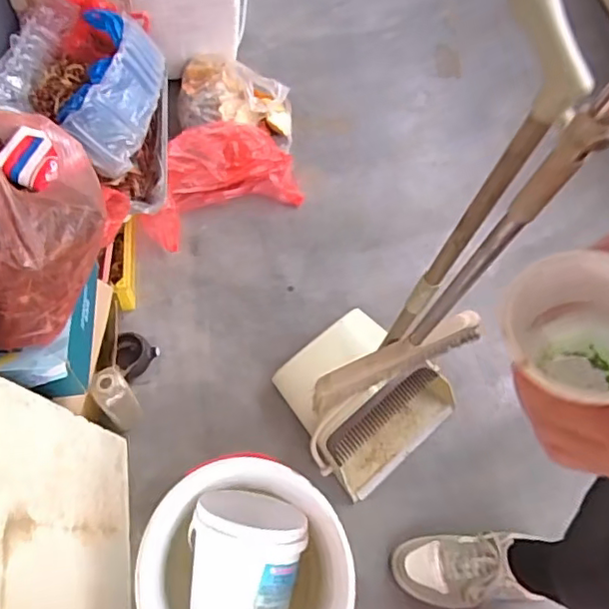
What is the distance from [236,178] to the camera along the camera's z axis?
1.223 meters

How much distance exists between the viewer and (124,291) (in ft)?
3.365

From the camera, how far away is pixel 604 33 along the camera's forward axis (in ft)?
5.342

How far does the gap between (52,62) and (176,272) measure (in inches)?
18.39

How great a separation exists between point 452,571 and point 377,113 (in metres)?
0.980

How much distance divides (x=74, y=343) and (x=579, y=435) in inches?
24.37

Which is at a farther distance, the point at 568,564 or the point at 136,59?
the point at 136,59

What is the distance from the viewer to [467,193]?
1291 mm

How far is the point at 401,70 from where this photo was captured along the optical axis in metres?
1.467

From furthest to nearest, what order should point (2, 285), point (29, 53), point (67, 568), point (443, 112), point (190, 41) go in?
point (443, 112), point (190, 41), point (29, 53), point (67, 568), point (2, 285)

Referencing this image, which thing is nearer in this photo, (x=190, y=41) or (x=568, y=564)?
(x=568, y=564)

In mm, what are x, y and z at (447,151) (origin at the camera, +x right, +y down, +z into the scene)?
(332, -366, 1359)

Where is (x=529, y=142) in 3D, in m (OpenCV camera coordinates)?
(0.173, -0.128, 0.456)

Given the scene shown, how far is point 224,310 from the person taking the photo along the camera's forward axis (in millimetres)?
1137

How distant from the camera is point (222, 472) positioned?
815 mm

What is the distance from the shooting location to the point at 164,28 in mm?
1177

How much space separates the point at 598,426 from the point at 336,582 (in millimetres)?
520

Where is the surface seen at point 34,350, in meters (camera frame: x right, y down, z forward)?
(-0.357, 0.060, 0.729)

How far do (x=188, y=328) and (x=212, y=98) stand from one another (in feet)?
1.716

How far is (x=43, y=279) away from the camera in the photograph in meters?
0.644

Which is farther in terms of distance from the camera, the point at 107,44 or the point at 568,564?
the point at 107,44

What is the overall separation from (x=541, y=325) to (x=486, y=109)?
1093 mm

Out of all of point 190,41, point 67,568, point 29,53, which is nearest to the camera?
point 67,568
